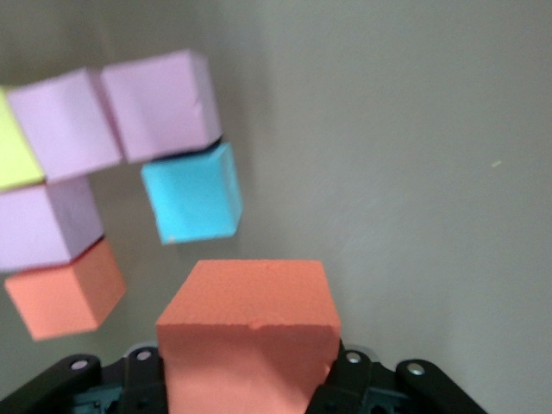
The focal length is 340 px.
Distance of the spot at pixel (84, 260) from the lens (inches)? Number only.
11.2
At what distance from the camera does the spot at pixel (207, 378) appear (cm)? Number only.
11.6
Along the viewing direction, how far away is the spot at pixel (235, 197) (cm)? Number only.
28.0
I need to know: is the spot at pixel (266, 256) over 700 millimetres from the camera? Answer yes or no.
No
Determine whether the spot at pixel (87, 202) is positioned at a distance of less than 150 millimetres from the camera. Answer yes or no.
No
